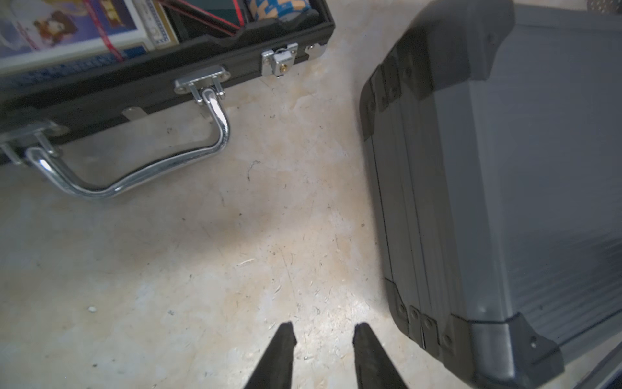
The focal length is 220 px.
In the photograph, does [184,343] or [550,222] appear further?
[184,343]

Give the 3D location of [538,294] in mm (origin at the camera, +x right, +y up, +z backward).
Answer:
(119, -47, -115)

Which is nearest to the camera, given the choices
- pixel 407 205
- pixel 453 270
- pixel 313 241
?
pixel 453 270

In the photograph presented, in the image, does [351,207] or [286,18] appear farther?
[351,207]

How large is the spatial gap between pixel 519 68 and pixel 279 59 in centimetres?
13.7

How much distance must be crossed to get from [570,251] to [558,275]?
0.052ft

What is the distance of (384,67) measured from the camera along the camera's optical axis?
0.144 metres

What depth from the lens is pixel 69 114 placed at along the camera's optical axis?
4.43 inches

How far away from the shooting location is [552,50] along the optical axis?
0.123 meters

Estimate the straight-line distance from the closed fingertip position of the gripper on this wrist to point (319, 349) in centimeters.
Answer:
10.6

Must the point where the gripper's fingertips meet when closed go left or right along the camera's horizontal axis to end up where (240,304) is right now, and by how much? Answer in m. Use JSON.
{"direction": "left", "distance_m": 0.056}

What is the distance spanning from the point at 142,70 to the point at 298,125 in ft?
0.330

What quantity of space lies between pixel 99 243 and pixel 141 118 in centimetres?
8.1

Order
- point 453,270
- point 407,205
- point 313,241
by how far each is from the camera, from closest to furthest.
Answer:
point 453,270 → point 407,205 → point 313,241

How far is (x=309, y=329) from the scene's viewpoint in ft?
0.581

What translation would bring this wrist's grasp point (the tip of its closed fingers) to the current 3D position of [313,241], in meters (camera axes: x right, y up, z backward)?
(-0.001, 0.018, -0.084)

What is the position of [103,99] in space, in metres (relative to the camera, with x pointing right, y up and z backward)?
(-0.112, 0.049, -0.115)

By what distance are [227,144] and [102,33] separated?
7.6cm

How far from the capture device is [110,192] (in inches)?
5.36

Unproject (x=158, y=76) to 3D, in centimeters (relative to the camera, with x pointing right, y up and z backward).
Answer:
(-8.8, 6.4, -12.2)

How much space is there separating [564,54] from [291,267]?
0.704 ft

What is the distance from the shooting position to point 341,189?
187 mm

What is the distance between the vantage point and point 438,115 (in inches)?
4.37

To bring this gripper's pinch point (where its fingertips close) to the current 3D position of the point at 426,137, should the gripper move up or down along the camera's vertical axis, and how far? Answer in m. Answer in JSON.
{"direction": "up", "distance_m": 0.082}

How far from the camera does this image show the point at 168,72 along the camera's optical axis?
0.123m

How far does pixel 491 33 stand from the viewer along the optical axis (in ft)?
0.347

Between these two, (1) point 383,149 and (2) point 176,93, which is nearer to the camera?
(2) point 176,93
